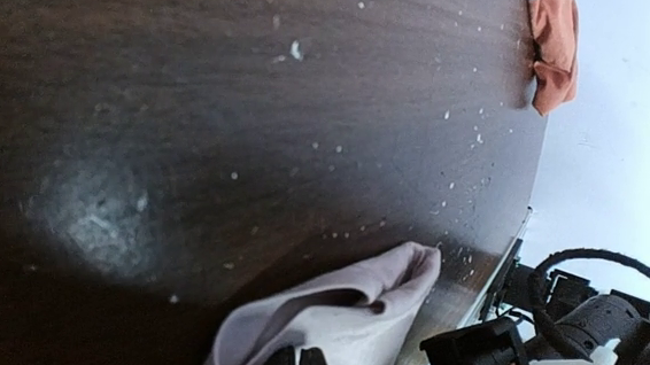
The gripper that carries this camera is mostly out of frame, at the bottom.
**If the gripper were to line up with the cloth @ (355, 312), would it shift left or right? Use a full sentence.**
Relative to the end effector, the cloth @ (355, 312) falls on the right.

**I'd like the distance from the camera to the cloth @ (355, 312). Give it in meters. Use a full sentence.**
The depth at the cloth @ (355, 312) is 0.10 m.

